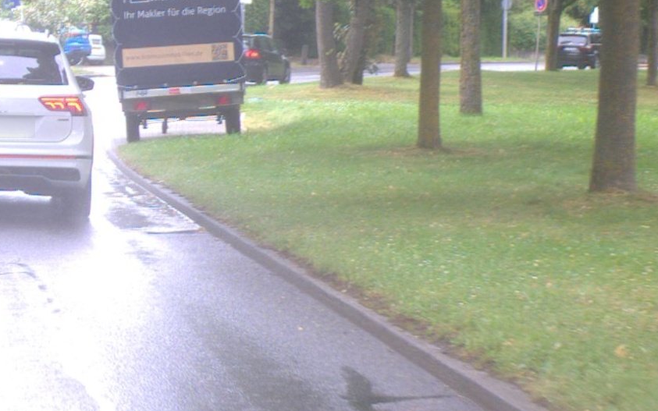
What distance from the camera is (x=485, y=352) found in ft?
41.0

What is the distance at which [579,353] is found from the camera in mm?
12138

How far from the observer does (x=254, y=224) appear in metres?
21.8

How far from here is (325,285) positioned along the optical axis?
16857 millimetres

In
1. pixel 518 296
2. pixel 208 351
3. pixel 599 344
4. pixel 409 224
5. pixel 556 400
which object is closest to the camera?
pixel 556 400

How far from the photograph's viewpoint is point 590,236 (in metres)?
18.9

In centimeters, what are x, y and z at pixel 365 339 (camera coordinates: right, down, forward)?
(20, 72, 1444)

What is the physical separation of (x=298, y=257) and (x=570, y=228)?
2.29 m

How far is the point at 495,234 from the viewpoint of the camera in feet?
63.0

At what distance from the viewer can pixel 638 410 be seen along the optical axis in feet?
34.4

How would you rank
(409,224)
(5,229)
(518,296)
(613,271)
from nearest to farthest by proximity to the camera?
(518,296)
(613,271)
(409,224)
(5,229)

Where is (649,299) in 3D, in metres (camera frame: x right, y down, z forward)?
(1.72, 0.50, 14.50)

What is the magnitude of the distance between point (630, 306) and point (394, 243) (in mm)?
4378

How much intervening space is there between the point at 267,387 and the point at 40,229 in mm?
10235

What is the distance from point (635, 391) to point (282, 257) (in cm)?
841

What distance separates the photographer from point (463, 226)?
19990mm

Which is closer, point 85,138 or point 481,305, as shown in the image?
point 481,305

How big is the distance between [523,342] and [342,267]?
15.1 ft

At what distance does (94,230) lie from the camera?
73.8 ft

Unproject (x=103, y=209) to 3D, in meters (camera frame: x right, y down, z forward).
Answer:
(-1.92, 0.03, 22.77)

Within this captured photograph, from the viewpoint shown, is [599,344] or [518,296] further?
[518,296]

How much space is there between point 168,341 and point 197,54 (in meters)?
24.0

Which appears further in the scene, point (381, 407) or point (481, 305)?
point (481, 305)
